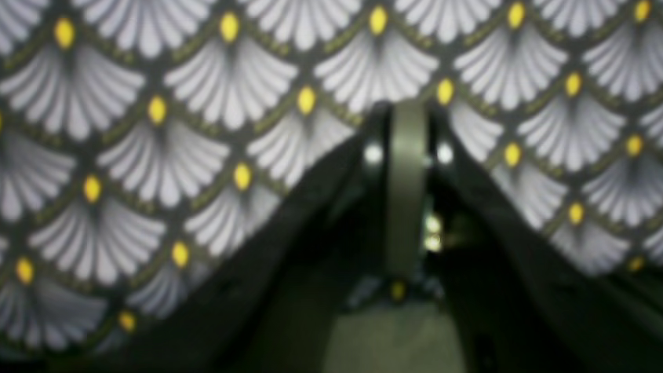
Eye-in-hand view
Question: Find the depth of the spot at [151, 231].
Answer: 12.6 centimeters

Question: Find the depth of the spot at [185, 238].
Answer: 12.6 centimeters

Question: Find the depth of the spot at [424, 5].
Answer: 10.7 centimeters

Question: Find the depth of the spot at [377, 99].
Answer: 11.4 centimeters

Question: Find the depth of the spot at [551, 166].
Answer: 11.9 centimeters

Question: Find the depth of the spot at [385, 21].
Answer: 10.9 centimeters

